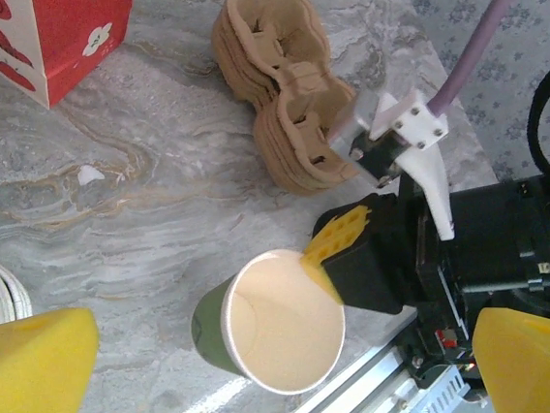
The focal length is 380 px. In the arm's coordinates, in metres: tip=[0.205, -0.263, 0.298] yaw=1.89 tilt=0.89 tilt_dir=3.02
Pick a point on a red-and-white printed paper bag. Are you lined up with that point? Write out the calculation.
Red-and-white printed paper bag: pixel (47, 14)
Going straight down, the gripper lands at: (132, 320)
Gap right in the image: about -0.092 m
Gap up in the image: about 0.185 m
Image right, in the arm's axes = (cos(yaw), sin(yaw)) = (cos(1.89), sin(1.89)) = (-0.314, 0.949)
Image up, in the arm's axes = (-sin(yaw), cos(yaw)) = (-0.949, -0.314)
Move = gap right * image right + gap up * image up = -0.092 * (-0.314, 0.949) + 0.185 * (-0.949, -0.314) = (-0.147, -0.145) m
Target = tip + move = (0.205, -0.263) + (-0.147, -0.145) = (0.058, -0.408) m
Distance to move = sqrt((-0.147)^2 + (-0.145)^2) = 0.206 m
Lined up (within 0.02 m)? 0.206 >= 0.02, so no
